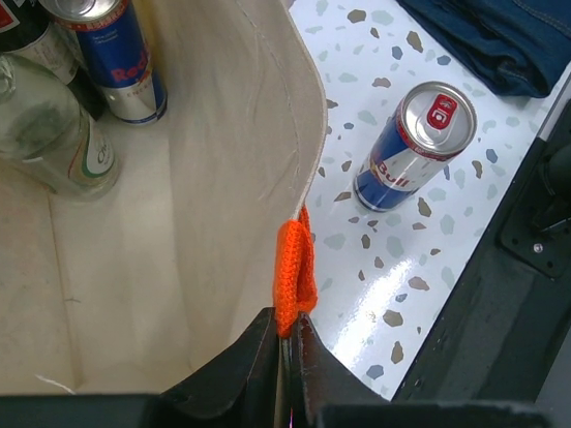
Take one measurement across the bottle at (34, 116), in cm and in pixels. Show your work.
Actual size: about 6.0 cm
Opposite edges: (6, 157), (59, 80)
Size in the image = sqrt((59 - 6)^2 + (157 - 80)^2) = 93 px
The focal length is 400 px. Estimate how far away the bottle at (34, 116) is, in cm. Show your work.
Depth = focal length * actual size / size in the image = 400 * 6.0 / 93 = 25.8 cm
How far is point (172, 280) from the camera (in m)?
0.347
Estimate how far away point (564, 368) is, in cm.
37.2
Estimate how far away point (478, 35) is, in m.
0.413
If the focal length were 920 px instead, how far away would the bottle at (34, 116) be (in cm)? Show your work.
Depth = focal length * actual size / size in the image = 920 * 6.0 / 93 = 59.4 cm
